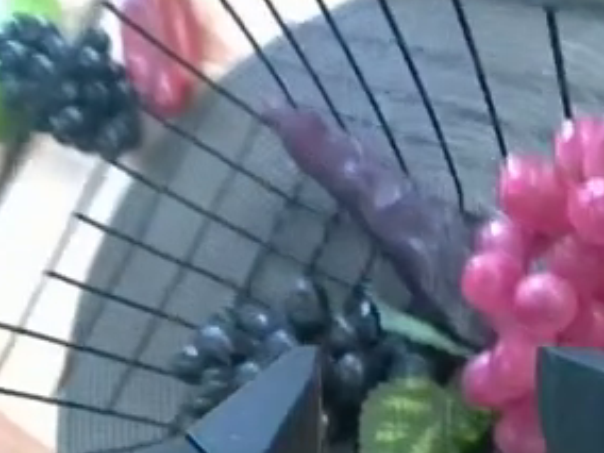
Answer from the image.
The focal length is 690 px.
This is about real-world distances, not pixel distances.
Query: Distance, point 309,130 to point 568,37? Tell me briefly.
Result: Straight line: 0.124 m.
Query: If I'm looking through this camera, how far away is point 194,92? Tell me briefly.
Result: That's 0.414 m.
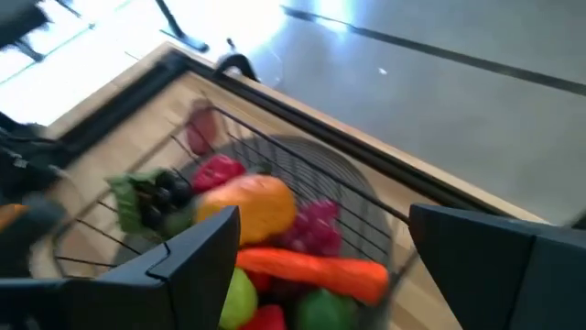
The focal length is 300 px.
Query: Distance, point 72,68 to point 459,46? Tell me briefly.
Result: Straight line: 2.887 m.
Query: If I'm looking through this camera, how far away is point 298,27? Tell me briefly.
Result: That's 2.187 m.
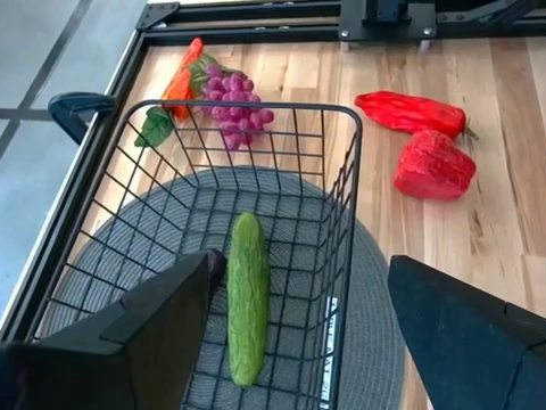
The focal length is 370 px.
Query: Distance, point 44,248 to point 345,384? Tell me briefly.
Result: Straight line: 0.361 m.
Query: If I'm looking through this camera, how far away is point 13,65? Tell me briefly.
Result: That's 2.030 m.
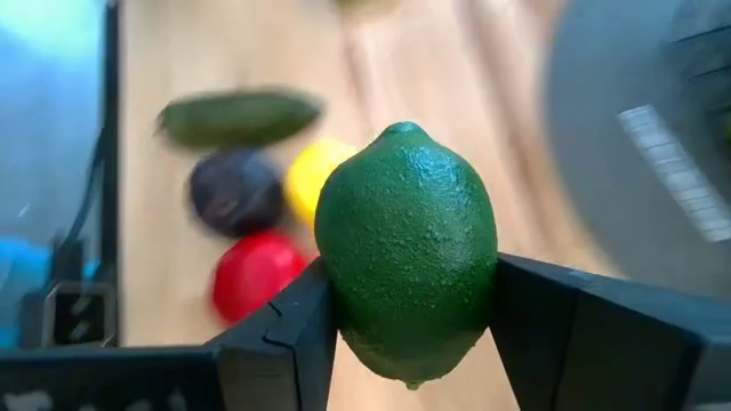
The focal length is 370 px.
Query: Distance, point 417,80 to point 420,57? Tell me briefly.
Result: Straight line: 0.021 m.
Query: If I'm looking through this camera, how far away is point 410,33? Tell me briefly.
Result: That's 0.298 m.
